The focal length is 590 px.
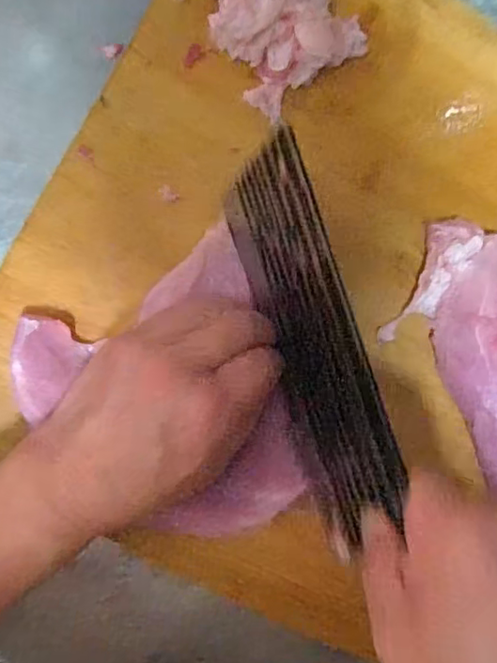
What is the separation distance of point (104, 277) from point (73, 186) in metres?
0.050

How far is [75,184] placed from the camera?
0.307 m

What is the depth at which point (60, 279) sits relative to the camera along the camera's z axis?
12.04 inches

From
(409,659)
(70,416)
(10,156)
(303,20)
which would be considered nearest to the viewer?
(409,659)

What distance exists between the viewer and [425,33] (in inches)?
13.57

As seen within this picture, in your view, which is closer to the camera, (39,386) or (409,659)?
(409,659)

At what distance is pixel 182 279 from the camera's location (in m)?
0.307

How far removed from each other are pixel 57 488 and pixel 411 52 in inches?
11.90

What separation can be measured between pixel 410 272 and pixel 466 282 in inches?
1.27

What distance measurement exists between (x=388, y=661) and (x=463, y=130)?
285 millimetres

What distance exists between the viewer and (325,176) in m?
0.334

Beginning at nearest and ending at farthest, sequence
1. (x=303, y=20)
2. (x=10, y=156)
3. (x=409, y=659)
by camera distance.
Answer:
(x=409, y=659) < (x=303, y=20) < (x=10, y=156)

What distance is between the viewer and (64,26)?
33.9cm

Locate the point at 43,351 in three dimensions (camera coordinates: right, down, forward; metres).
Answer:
(-0.100, 0.010, 0.289)

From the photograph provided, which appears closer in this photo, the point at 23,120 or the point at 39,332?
the point at 39,332

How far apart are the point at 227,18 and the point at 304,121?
0.068 metres

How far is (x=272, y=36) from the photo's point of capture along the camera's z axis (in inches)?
12.05

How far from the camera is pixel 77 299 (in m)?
0.307

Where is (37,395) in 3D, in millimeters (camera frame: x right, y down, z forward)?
(-103, 31, 288)

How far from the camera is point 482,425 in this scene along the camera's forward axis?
1.075 ft

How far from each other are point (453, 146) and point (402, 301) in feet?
0.324

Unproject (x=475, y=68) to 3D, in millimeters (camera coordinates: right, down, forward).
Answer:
(136, -157, 352)
